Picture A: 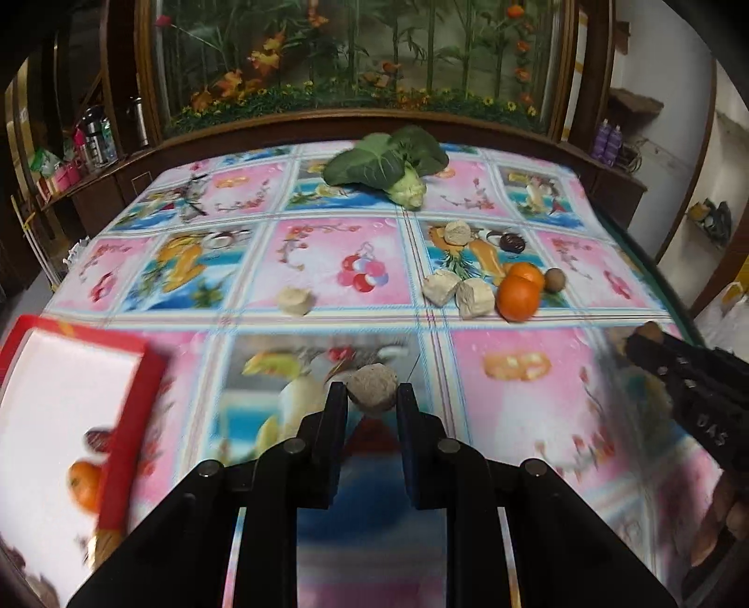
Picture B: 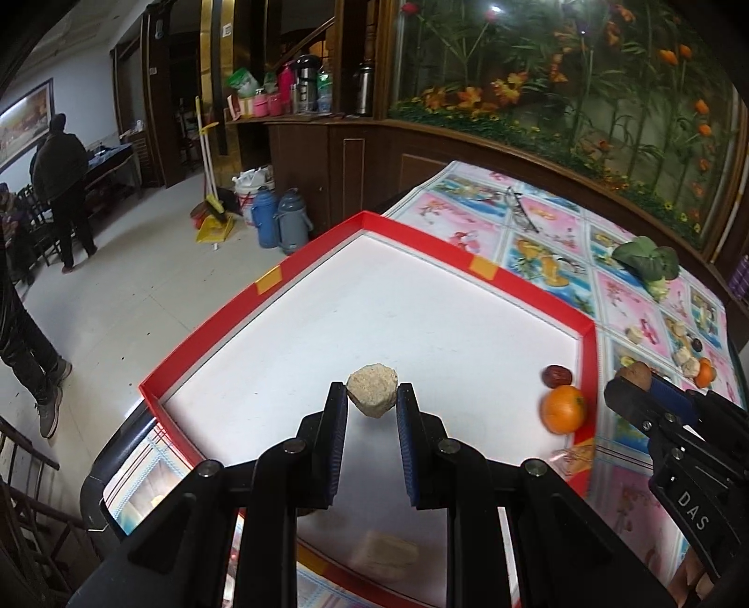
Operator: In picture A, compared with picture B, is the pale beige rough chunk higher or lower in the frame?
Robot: higher
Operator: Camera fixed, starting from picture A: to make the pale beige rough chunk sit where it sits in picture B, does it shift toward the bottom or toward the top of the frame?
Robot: toward the bottom
